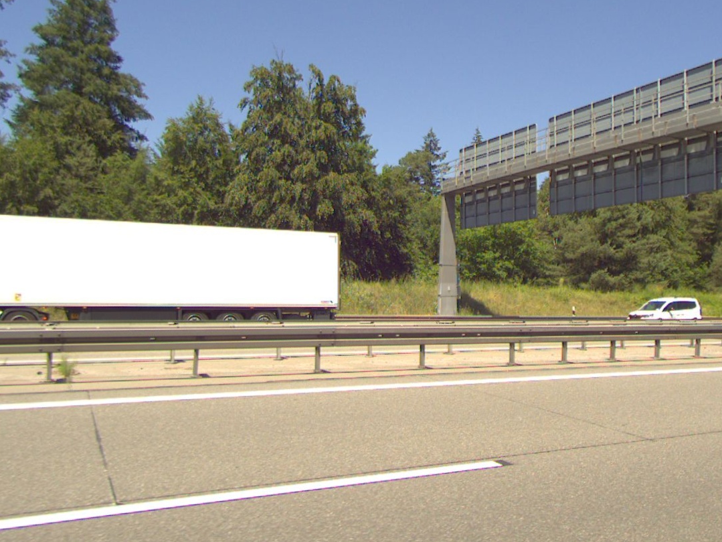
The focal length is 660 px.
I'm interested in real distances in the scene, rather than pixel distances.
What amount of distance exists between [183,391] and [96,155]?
49.5 meters

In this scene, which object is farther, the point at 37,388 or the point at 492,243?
the point at 492,243

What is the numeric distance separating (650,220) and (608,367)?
2403 inches

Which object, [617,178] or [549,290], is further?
[549,290]

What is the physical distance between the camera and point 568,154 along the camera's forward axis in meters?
28.6

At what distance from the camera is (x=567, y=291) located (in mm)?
44403

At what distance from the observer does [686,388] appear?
945 cm

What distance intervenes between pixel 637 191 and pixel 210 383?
22267 millimetres

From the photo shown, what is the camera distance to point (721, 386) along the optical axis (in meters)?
9.72

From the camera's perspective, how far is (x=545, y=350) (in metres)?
14.7

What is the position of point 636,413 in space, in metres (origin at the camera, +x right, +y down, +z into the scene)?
(3.25, 1.61, 7.62)

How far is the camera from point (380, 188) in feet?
175

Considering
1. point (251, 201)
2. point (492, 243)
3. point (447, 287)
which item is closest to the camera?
point (447, 287)

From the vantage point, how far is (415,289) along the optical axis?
39.9 meters

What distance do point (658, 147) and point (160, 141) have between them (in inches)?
1774

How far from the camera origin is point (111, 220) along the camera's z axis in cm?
4746

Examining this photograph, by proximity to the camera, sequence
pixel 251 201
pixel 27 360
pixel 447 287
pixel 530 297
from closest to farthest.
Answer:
pixel 27 360, pixel 447 287, pixel 530 297, pixel 251 201

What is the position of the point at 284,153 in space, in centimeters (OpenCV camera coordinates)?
(-567, -840, 4962)

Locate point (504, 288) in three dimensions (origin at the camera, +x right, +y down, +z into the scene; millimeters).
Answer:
(9390, 1089, 42587)

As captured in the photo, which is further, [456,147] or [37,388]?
[456,147]

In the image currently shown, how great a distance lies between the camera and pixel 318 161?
50.6 metres

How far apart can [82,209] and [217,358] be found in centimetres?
3991

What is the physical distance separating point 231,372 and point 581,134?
22.1 m
